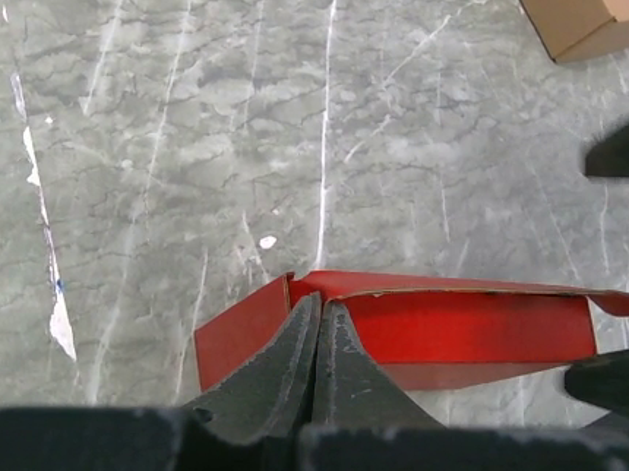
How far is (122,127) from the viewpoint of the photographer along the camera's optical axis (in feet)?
0.771

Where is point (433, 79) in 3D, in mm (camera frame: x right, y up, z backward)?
(71, 93, -339)

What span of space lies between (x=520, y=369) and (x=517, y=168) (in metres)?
0.180

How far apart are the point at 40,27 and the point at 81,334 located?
0.403ft

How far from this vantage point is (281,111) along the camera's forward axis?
0.906 ft

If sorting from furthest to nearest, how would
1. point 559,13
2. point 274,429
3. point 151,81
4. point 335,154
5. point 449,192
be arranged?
point 559,13 → point 449,192 → point 335,154 → point 151,81 → point 274,429

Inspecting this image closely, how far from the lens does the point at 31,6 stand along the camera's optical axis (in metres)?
0.232

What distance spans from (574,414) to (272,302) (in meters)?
0.228

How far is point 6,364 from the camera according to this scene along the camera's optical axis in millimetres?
190

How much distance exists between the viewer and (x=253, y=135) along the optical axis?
264 mm

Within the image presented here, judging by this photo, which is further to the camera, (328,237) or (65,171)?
(328,237)

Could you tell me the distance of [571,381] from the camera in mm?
135

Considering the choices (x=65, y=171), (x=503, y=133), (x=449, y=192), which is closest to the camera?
(x=65, y=171)

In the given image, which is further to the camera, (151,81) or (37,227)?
(151,81)

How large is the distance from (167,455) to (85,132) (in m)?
0.214

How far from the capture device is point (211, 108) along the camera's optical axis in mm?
258

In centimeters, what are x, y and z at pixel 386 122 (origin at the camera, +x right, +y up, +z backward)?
(3.9, 6.1, -30.9)

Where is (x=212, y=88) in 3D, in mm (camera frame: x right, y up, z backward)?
(-45, 66, -262)

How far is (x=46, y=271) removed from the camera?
8.05 inches

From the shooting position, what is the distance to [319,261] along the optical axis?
0.260 m

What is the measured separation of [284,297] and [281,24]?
183 millimetres

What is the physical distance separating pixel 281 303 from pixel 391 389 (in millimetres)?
77

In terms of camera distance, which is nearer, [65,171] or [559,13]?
[65,171]
